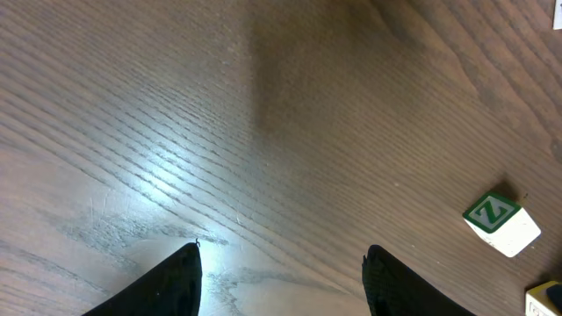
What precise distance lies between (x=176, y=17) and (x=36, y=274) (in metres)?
0.198

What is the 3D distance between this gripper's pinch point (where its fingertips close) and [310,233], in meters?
0.123

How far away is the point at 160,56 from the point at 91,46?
0.038 metres

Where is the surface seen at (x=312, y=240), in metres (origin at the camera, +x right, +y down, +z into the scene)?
(0.022, 0.062, 0.217)

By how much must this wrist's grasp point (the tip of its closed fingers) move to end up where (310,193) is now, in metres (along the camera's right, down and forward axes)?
(0.021, -0.008, 0.111)

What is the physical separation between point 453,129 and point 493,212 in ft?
0.232

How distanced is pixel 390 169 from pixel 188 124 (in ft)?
0.476

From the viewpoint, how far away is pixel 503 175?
224mm

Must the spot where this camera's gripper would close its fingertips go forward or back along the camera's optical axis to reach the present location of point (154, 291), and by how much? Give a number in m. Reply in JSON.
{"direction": "back", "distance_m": 0.032}

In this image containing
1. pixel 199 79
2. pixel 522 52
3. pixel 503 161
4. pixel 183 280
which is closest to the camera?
pixel 183 280

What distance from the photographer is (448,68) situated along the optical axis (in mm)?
195

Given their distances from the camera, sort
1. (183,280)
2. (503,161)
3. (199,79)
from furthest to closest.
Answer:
1. (503,161)
2. (199,79)
3. (183,280)

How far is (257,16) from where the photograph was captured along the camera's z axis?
0.559 ft

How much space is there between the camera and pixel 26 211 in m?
0.183

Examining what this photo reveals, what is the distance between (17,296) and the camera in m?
0.198

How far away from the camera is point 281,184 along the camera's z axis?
20.1cm

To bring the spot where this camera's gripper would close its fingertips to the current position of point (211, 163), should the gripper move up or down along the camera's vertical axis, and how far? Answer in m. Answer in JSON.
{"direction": "up", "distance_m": 0.030}

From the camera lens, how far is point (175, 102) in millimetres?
177

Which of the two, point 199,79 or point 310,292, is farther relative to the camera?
point 310,292

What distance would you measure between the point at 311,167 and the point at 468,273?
17.6 cm

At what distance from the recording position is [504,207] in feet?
0.684

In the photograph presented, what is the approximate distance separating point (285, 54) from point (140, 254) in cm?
17.0

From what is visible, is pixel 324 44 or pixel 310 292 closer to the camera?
pixel 324 44

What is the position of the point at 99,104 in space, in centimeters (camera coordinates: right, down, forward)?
(-11.2, -3.3, 17.2)

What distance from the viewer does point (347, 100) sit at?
0.627ft

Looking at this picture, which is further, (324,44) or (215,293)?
(215,293)

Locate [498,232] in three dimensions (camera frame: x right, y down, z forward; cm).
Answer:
(15.4, 5.3, 20.2)
